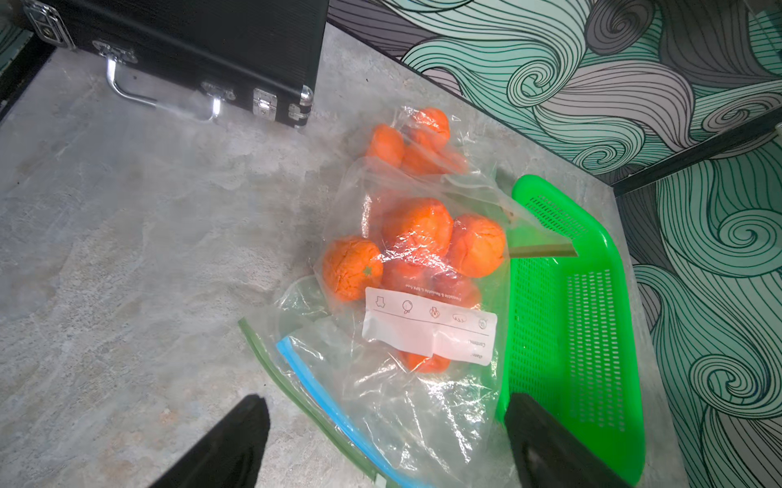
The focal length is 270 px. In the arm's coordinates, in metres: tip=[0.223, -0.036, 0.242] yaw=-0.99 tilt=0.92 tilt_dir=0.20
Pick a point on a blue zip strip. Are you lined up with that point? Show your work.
Blue zip strip: pixel (316, 390)
Going straight down, the gripper lands at: (297, 376)
Gap right in the image ≈ 0.018 m
Gap up in the image ≈ -0.012 m
Image right, in the arm's axes = (cos(yaw), sin(yaw)) = (cos(-0.99), sin(-0.99)) = (0.549, -0.836)
Image up, in the arm's axes = (-sin(yaw), cos(yaw)) = (0.836, 0.549)
Move = gap right × image right + gap up × image up = 0.018 × (0.549, -0.836) + (-0.012) × (0.836, 0.549) = (0.000, -0.022) m
Target = tip + move = (0.223, -0.036) + (0.000, -0.022) = (0.223, -0.058) m
Length of the move = √(0.000² + (-0.022)²) = 0.022 m
Lined up (within 0.02 m)? 0.022 ≥ 0.02, so no
